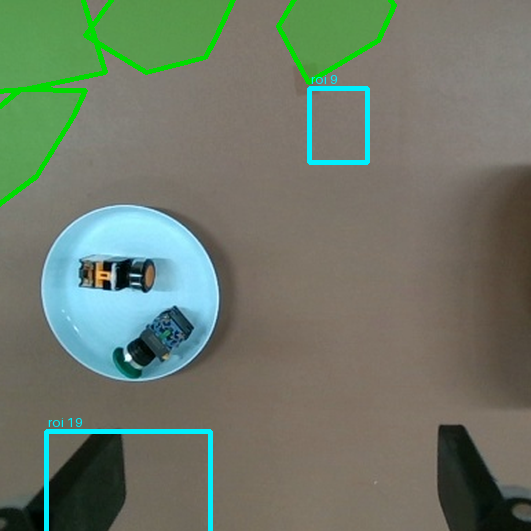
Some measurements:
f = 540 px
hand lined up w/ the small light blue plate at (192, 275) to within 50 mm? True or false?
false
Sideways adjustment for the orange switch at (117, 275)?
About 187 mm to the left, I think.
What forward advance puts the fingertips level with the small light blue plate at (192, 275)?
The small light blue plate at (192, 275): 391 mm.
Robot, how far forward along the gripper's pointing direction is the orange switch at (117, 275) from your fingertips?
Around 357 mm forward.
